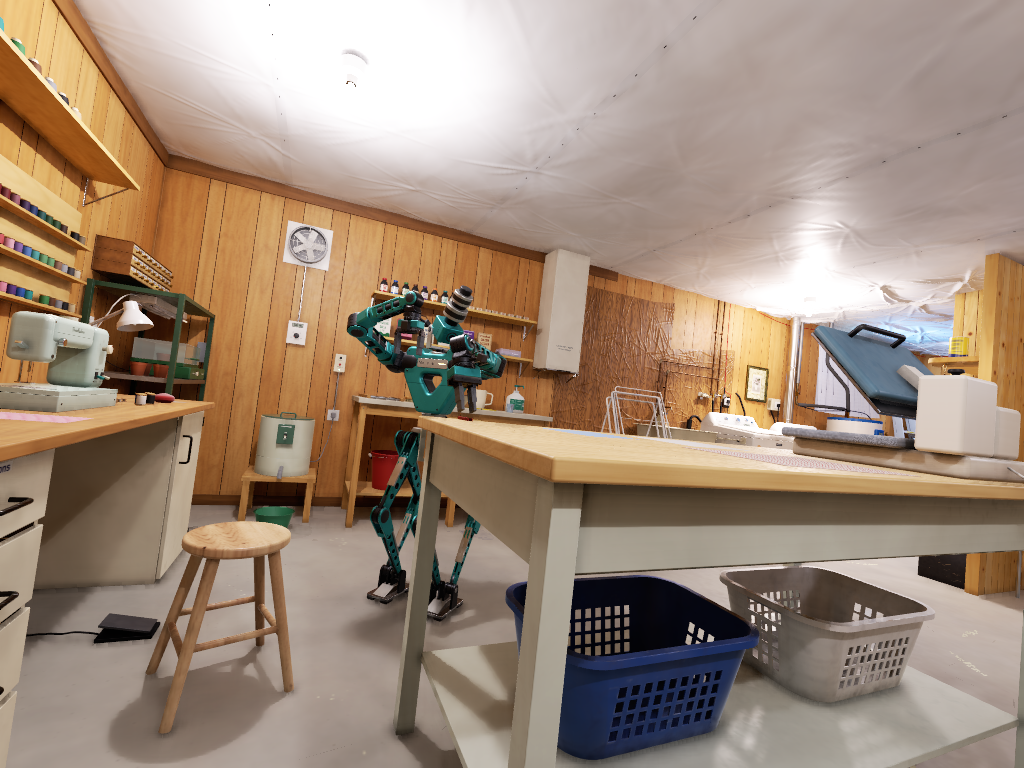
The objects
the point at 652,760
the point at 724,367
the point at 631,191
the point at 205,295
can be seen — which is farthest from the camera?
the point at 724,367

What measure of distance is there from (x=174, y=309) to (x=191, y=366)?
0.381 m

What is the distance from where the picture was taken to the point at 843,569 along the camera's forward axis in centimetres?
340.3

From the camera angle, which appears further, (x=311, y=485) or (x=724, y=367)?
(x=724, y=367)

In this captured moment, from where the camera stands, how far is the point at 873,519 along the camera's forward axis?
98.3cm

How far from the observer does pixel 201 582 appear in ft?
4.204

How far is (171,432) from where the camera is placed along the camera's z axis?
201.1 centimetres

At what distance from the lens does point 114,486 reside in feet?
6.339

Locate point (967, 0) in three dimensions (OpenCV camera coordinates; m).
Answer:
(1.472, -1.240, 1.482)

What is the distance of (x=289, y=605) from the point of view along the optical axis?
6.337 feet

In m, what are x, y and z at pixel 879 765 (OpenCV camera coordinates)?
(0.835, 0.866, 1.041)

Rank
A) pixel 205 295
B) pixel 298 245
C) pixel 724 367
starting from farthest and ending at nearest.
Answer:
pixel 724 367, pixel 298 245, pixel 205 295

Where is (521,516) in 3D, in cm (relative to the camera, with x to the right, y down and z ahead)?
(1.5, 21.5, 74.5)

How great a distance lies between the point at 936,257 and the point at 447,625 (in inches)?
167.62

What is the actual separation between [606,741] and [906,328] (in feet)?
21.569

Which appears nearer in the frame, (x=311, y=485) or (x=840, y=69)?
(x=840, y=69)

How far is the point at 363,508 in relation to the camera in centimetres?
363.0

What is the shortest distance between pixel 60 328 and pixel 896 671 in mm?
2757

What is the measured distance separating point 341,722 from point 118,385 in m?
2.699

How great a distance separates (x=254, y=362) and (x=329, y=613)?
7.109ft

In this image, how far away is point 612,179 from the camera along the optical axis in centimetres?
282.8

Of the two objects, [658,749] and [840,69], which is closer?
[658,749]

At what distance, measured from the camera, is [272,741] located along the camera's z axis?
1197 millimetres
